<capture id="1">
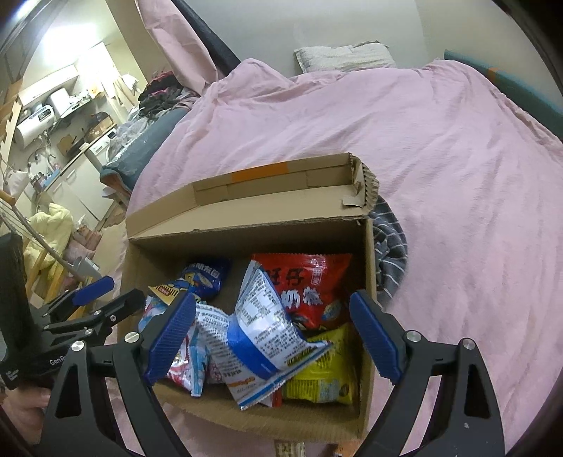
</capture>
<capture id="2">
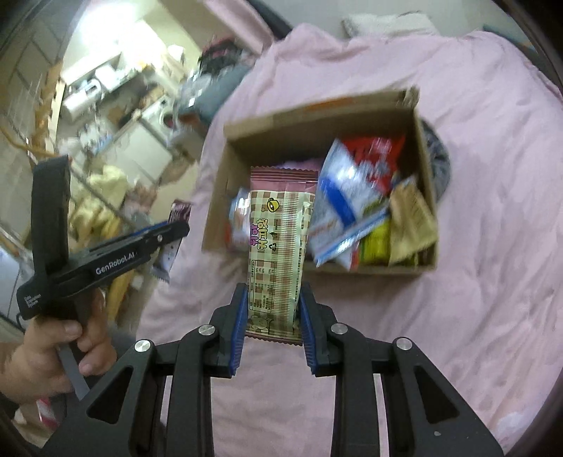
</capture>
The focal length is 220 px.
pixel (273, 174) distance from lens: 107 millimetres
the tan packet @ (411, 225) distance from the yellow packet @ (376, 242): 51 millimetres
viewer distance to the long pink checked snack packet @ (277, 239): 105 millimetres
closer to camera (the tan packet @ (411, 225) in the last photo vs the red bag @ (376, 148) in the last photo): the tan packet
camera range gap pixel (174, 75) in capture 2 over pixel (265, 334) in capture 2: 2030 millimetres
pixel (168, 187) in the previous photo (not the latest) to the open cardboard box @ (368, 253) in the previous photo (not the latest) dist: 485 millimetres
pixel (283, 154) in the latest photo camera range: 335 millimetres
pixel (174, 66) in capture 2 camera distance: 2056 millimetres
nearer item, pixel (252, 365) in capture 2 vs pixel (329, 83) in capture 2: pixel (252, 365) in capture 2
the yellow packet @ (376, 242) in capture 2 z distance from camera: 219 millimetres
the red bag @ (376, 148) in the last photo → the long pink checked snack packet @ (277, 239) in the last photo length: 206 millimetres
